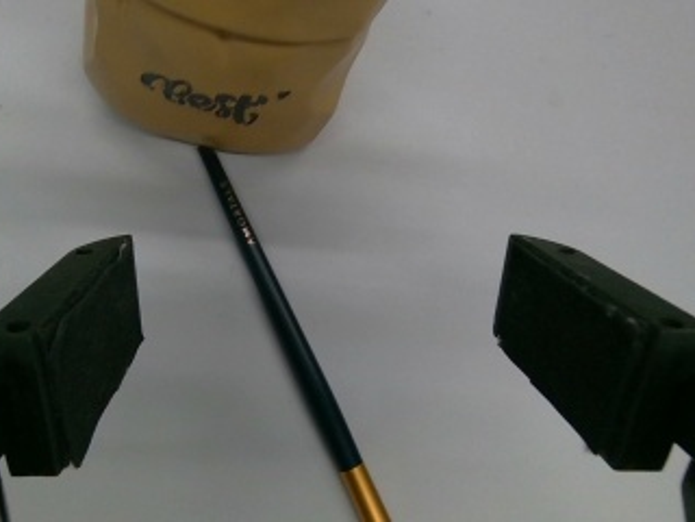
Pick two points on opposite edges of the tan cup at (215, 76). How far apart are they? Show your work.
Real size ≈ 7.4 cm
Opposite edges: (87, 76), (346, 76)
Apparent size = 346 - 87 = 259 px
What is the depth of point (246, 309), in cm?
14.3
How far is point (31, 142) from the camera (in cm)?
14.3
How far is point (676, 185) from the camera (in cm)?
19.5
